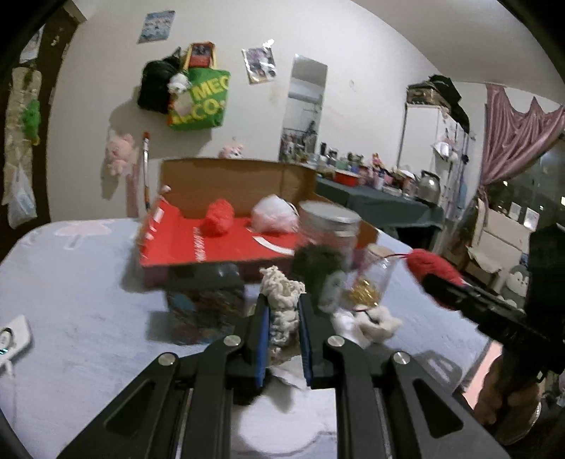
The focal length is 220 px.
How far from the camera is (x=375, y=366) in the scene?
0.061 metres

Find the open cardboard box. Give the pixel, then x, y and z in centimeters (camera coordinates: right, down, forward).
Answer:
(198, 247), at (-14.0, 0.4, 33.8)

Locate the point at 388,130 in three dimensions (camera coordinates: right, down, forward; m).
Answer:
(1.015, -1.105, 1.699)

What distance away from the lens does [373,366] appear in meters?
0.061

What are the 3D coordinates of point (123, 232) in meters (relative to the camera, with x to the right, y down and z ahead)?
(-0.315, -0.025, 0.344)

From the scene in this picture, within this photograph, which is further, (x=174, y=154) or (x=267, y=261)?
(x=174, y=154)

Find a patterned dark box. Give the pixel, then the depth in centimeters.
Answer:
[205, 304], 16.1 centimeters

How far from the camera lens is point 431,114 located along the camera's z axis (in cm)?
139.3

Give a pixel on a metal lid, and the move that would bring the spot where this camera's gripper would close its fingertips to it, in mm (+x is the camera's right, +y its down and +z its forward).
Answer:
[331,213], offset (40, -61, 47)

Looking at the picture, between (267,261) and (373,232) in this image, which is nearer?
(267,261)

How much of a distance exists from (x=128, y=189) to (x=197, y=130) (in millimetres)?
575

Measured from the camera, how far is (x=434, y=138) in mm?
1436

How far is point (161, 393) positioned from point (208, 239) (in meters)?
0.346

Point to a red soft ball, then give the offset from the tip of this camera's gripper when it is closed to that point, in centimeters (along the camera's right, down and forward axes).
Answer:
(220, 217), offset (-11.4, -8.5, 25.0)

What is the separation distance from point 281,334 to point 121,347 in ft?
0.533

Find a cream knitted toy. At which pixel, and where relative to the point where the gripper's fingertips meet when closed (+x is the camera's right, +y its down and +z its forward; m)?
(283, 300), offset (0.000, -0.008, -0.027)

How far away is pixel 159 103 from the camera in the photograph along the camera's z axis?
85.8 centimetres

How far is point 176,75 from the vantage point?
0.767m

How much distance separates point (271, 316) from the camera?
0.340 ft

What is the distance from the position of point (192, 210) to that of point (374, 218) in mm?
959

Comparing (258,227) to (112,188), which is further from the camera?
(112,188)

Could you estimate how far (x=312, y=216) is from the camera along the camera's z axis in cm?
17.2
